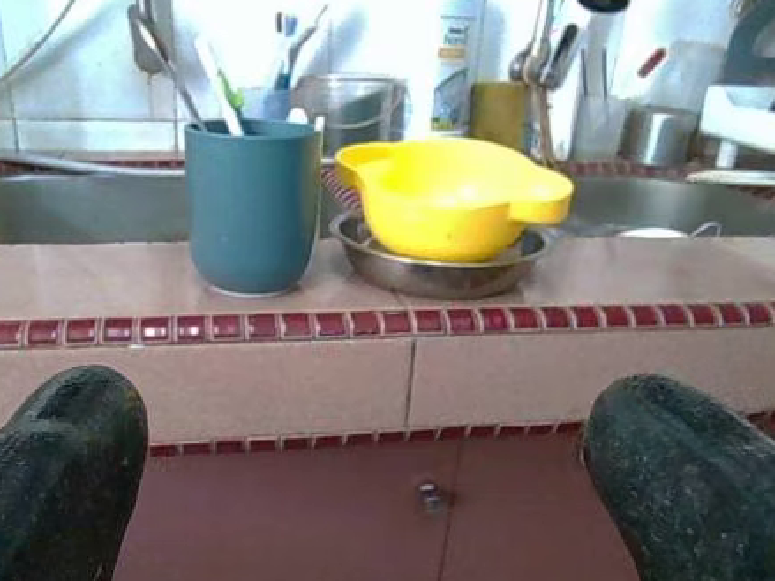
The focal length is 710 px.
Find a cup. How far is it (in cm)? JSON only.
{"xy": [255, 205], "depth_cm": 39.0}
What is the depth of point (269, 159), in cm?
37.8
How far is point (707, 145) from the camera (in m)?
0.92
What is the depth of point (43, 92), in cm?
83.2
